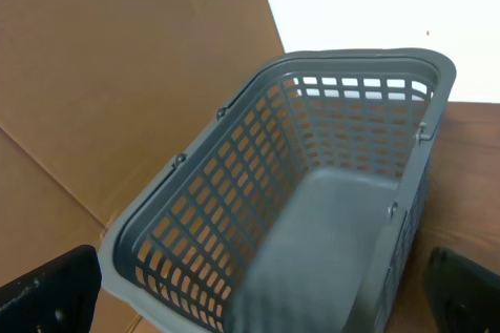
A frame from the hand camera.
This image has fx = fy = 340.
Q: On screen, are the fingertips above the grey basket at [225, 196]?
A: no
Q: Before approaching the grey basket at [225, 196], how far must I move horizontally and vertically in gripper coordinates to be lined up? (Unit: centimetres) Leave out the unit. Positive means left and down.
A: (4.9, 22.4)
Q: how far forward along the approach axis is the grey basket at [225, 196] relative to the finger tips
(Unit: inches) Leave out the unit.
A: 13.9
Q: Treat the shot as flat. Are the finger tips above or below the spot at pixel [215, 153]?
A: below
